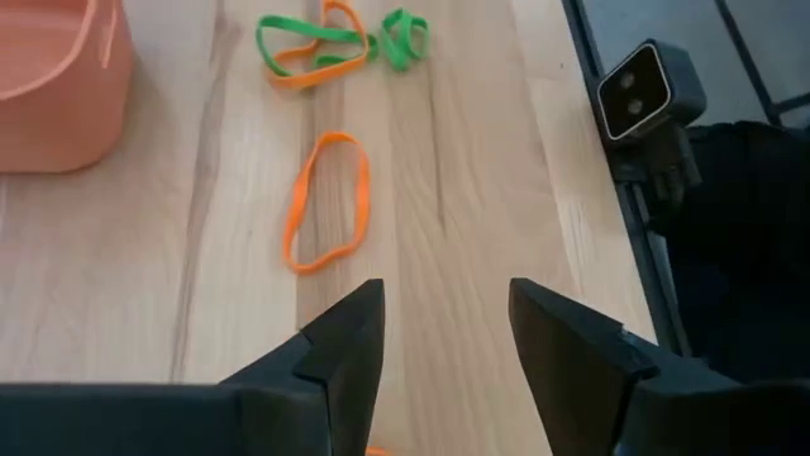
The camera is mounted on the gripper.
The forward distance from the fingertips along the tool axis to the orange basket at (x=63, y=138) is 0.056m.
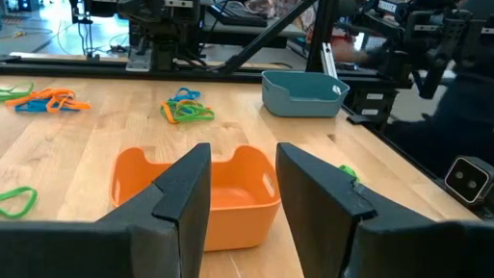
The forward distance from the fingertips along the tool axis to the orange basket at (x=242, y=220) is 0.117m.
